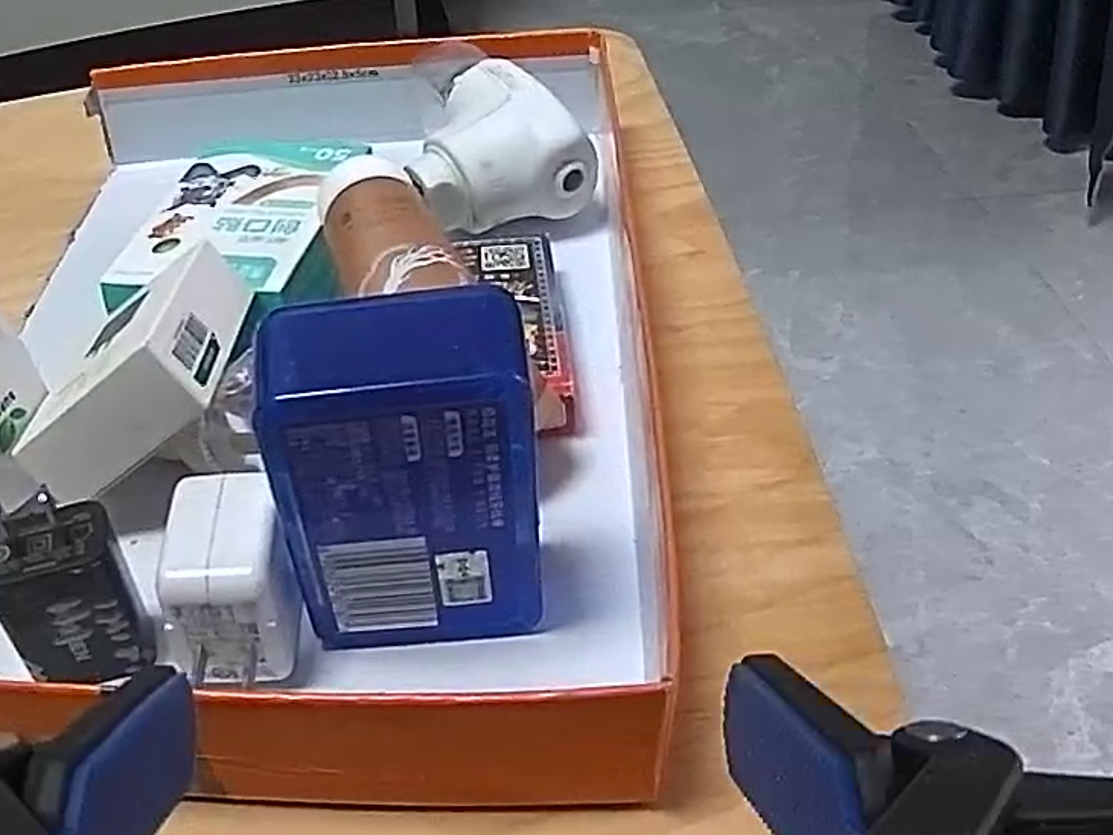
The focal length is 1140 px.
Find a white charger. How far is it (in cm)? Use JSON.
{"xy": [226, 576], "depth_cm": 25.2}
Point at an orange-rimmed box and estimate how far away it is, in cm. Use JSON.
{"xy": [439, 751], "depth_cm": 22.7}
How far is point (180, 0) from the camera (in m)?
1.21
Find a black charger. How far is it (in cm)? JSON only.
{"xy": [58, 591], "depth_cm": 25.8}
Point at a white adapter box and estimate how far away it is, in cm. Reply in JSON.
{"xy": [134, 393], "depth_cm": 29.2}
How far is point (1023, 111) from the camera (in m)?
1.28
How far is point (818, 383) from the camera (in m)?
0.95
